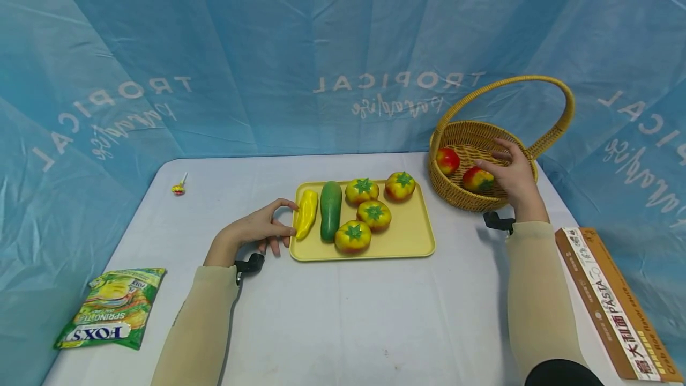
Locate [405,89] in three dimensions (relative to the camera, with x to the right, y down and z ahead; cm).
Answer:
(12.6, -25.6, 58.3)

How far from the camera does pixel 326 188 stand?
59.8 cm

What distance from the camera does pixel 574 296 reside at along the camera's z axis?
19.09 inches

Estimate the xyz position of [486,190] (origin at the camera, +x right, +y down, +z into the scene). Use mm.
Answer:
(321, -4, 609)

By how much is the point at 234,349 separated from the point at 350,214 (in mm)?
350

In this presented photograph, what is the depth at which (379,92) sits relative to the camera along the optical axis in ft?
1.92

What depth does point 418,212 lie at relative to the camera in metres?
0.59

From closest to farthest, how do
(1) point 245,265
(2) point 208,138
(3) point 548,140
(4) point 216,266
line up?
1. (4) point 216,266
2. (1) point 245,265
3. (3) point 548,140
4. (2) point 208,138

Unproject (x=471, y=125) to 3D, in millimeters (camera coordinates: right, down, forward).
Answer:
(322, -195, 682)

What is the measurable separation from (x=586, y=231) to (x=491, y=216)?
0.666 ft

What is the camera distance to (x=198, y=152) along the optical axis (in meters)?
0.69

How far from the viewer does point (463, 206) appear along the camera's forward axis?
0.59 meters

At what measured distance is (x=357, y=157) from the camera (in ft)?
2.45

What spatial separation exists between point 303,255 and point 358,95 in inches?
16.01

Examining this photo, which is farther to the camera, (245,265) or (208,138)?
(208,138)

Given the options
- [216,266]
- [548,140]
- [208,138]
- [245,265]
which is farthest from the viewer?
[208,138]

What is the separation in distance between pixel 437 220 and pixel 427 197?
0.07 m

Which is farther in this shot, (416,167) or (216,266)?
(416,167)

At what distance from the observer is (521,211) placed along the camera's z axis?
1.516 ft

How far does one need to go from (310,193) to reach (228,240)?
20.3 cm

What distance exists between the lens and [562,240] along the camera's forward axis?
1.751 feet

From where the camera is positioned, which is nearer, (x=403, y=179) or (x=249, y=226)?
(x=249, y=226)

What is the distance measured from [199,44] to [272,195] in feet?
1.18
